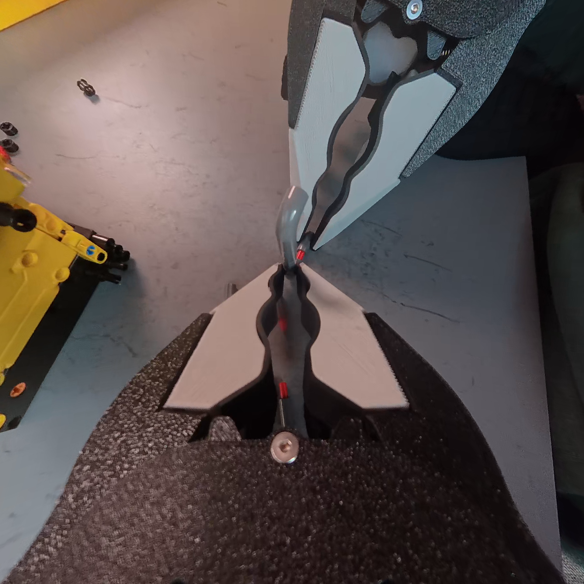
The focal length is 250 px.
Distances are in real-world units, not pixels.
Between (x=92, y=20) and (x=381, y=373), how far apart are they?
1.094 feet

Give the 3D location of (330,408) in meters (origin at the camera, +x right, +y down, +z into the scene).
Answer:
(0.011, 0.033, 0.070)

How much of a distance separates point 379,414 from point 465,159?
24.1cm

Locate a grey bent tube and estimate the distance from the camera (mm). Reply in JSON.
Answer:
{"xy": [290, 221], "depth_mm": 87}

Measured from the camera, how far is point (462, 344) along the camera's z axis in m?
0.17

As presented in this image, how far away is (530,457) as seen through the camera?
152 mm

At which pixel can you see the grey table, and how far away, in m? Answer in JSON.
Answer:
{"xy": [173, 158], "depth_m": 0.177}

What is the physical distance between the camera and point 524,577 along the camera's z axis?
3.7 centimetres

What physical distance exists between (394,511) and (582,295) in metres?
0.20

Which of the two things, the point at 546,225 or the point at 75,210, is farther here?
the point at 546,225

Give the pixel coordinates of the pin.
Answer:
[300, 253]

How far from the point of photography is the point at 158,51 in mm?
199

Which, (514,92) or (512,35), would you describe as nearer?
(512,35)

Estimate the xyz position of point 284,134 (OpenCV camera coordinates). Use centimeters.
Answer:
(-0.6, -12.5, 19.4)

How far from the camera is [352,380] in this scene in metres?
0.07

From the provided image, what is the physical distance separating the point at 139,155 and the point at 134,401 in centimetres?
17.9

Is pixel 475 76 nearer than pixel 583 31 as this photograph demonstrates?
Yes

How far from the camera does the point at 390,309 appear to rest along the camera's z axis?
16.7 centimetres

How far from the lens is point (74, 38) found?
19.2cm

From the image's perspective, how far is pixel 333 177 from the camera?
190mm
